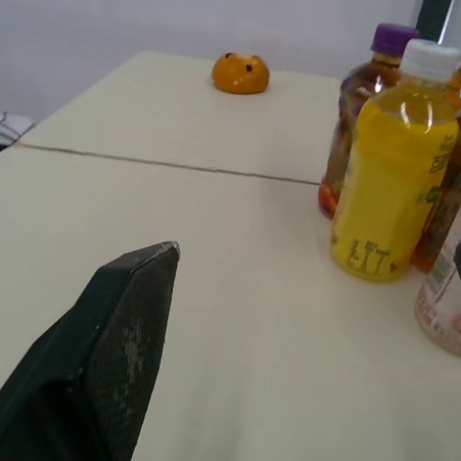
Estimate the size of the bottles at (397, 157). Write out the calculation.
Real size: about 15.6 cm
Opposite edges: (359, 276), (435, 43)
Apparent size = sqrt((435 - 359)^2 + (276 - 43)^2) = 245 px
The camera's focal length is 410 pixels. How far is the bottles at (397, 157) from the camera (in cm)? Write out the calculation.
Distance from the camera = focal length * real size / apparent size = 410 * 15.6 / 245 = 26.1 cm
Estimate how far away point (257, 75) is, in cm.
57.4
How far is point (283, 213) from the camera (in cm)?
34.4
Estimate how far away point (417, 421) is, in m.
0.20
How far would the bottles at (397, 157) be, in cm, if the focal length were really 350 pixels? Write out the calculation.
Distance from the camera = focal length * real size / apparent size = 350 * 15.6 / 245 = 22.3 cm
